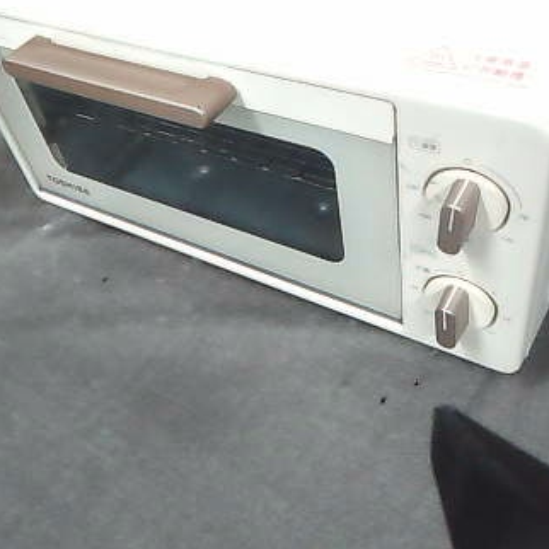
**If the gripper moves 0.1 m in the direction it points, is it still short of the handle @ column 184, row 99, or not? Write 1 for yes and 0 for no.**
1

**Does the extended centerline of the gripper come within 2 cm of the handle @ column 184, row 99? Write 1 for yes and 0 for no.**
1

